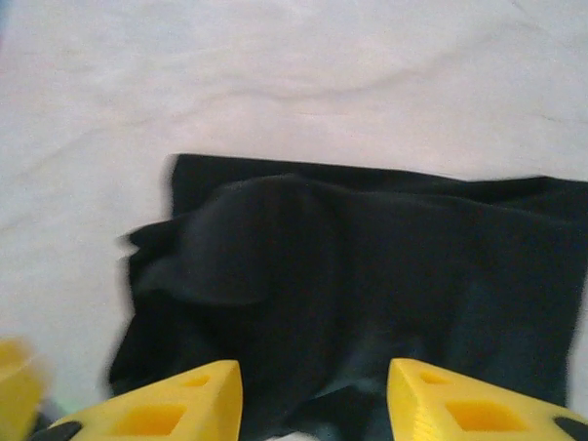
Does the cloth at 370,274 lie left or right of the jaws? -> Right.
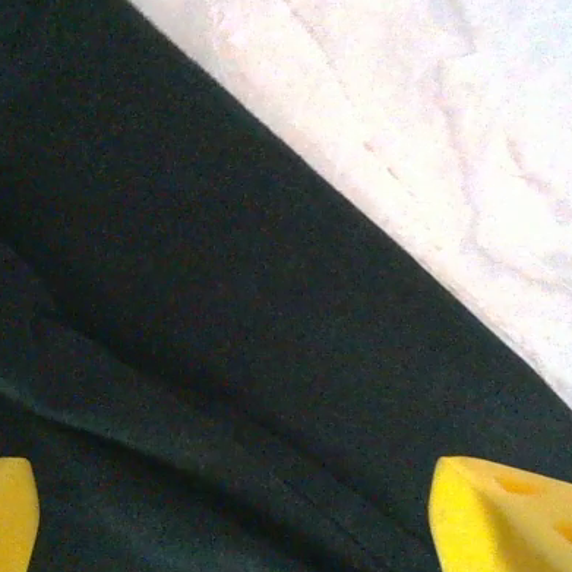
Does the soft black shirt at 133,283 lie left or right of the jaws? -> Left.
